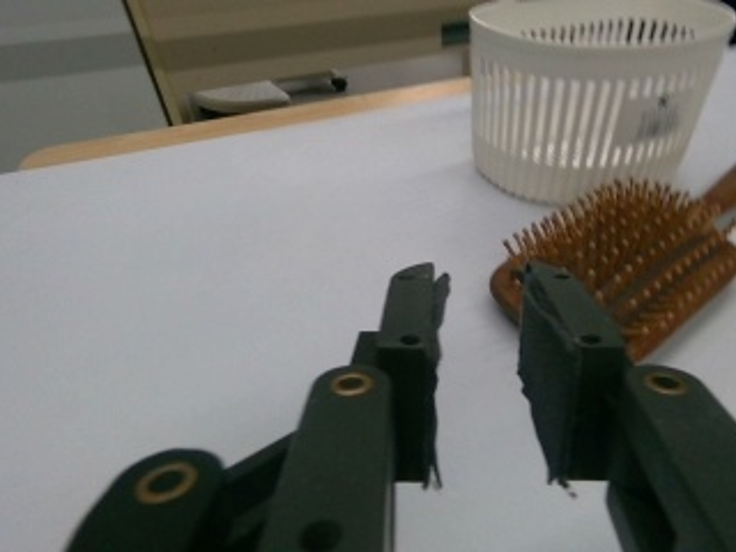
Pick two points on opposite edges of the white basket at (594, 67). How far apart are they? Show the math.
True size ≈ 13.7 cm
Opposite edges: (472, 102), (702, 102)
Size in the image = 702 − 472 = 230 px
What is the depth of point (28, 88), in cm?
115.4
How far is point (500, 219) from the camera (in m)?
0.313
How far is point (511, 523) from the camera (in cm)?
17.0
